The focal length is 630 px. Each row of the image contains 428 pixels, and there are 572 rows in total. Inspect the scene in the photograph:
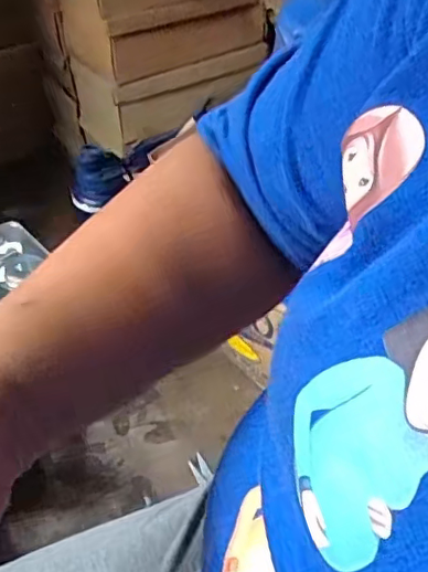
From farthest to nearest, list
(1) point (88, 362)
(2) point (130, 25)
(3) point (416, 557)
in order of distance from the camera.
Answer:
(2) point (130, 25), (1) point (88, 362), (3) point (416, 557)

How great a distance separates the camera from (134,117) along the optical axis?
1089 mm

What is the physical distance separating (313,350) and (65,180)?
138.5 cm

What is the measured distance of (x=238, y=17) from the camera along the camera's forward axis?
110.4 centimetres

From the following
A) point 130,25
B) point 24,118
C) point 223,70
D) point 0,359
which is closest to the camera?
point 0,359

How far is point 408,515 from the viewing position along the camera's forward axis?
0.16m

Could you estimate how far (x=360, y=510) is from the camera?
166mm

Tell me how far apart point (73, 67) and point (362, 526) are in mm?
1141

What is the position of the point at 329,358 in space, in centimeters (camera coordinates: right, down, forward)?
(3.4, 2.1, 18.3)

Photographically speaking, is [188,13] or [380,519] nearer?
[380,519]

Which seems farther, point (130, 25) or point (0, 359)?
point (130, 25)

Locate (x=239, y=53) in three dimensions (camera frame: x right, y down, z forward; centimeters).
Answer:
(4.7, -41.8, 114.0)

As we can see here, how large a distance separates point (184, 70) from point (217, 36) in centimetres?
8.2

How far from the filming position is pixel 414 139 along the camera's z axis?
198mm

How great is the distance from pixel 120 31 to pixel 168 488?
716mm

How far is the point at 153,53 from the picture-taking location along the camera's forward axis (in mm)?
1060

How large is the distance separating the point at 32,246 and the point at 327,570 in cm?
76.7

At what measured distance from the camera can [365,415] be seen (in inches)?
6.70

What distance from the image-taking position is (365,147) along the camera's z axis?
0.679 ft

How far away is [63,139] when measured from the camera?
139.6 centimetres

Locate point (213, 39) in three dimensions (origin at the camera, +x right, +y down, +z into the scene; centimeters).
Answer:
(-0.1, -42.9, 110.2)

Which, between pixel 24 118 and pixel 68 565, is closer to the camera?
pixel 68 565

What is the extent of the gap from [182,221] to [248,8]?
36.30 inches
